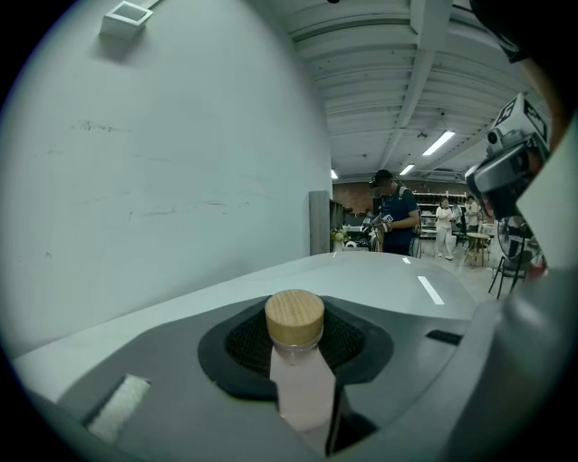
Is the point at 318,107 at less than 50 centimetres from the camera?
No
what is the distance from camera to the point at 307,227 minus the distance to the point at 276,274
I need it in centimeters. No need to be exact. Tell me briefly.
The gap is 58 centimetres.
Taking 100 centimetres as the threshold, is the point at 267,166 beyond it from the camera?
No
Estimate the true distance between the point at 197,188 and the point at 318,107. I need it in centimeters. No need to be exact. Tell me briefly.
It comes to 165 centimetres.
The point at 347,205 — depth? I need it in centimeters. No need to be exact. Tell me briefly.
It's roughly 479 centimetres from the lens.
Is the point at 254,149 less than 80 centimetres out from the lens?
Yes
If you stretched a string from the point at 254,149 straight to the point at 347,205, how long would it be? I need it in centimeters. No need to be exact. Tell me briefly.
I'd say 499 centimetres.
